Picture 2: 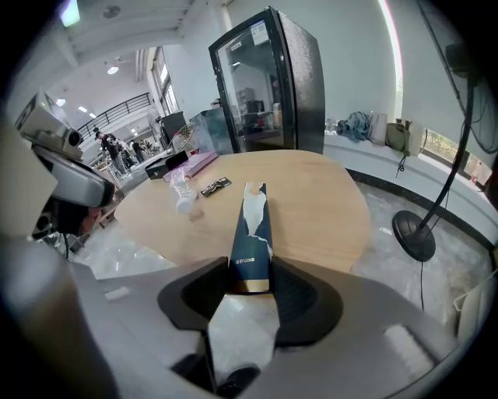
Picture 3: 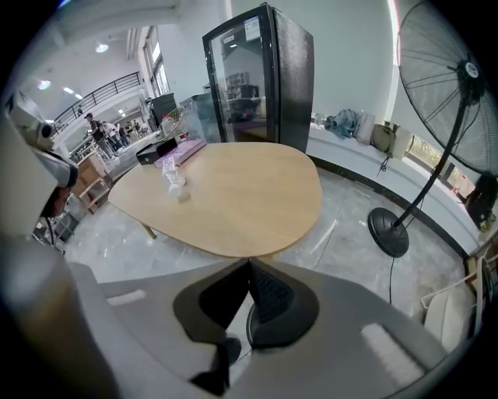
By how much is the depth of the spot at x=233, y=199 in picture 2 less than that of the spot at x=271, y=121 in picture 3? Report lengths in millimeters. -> 192 millimeters
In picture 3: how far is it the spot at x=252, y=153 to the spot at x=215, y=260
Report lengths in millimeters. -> approx. 577 millimeters
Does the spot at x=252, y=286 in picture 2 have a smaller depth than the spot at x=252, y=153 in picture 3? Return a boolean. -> true
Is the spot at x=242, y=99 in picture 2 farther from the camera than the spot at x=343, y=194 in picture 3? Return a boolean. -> false
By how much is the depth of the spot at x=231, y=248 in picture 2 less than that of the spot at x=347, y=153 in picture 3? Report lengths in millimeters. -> 662 millimeters
